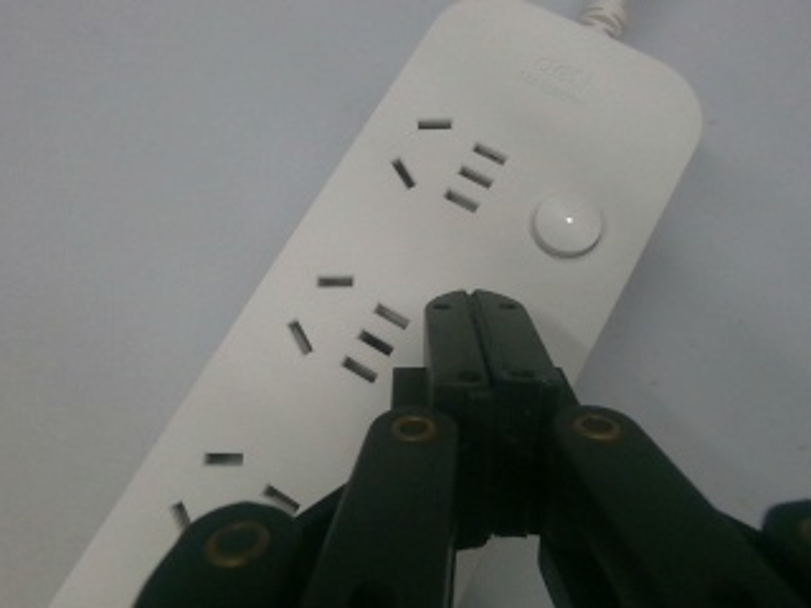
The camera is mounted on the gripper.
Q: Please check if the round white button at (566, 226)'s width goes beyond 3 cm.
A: Nope.
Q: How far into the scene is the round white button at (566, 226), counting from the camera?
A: Roughly 4.5 in.
